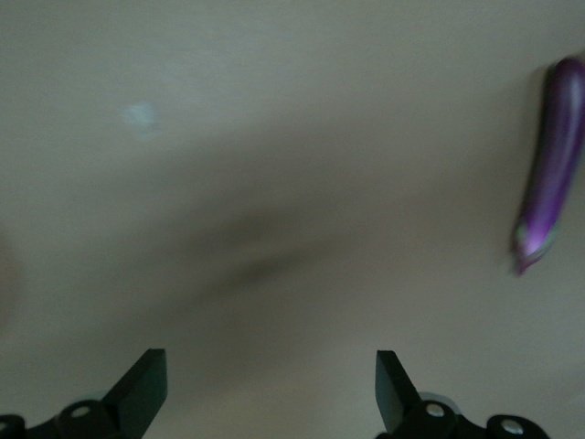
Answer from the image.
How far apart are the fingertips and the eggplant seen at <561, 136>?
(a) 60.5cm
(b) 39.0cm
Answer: (b) 39.0cm
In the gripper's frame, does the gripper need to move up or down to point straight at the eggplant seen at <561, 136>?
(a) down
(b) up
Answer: (b) up
